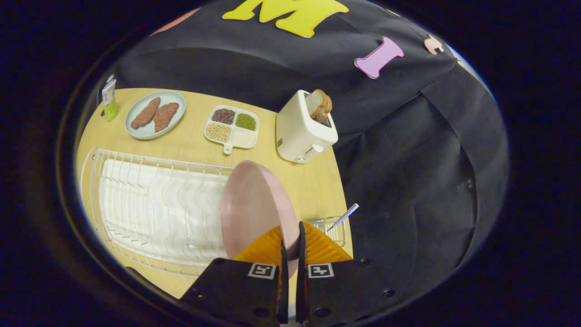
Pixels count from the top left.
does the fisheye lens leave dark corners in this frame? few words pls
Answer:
yes, black vignette all around
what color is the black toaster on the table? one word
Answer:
white
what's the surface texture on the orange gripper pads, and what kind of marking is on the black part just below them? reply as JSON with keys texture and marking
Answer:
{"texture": "ribbed", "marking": "black-and-white square fiducial tags"}
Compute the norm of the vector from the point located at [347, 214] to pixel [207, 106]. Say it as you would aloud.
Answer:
fifty-seven centimetres
